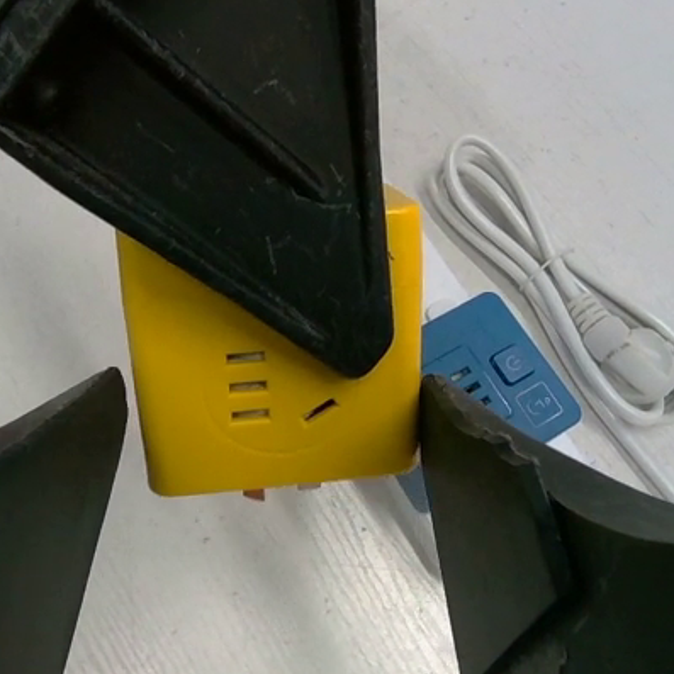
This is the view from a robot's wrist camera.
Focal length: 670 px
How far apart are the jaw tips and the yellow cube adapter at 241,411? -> Looks like 16 mm.
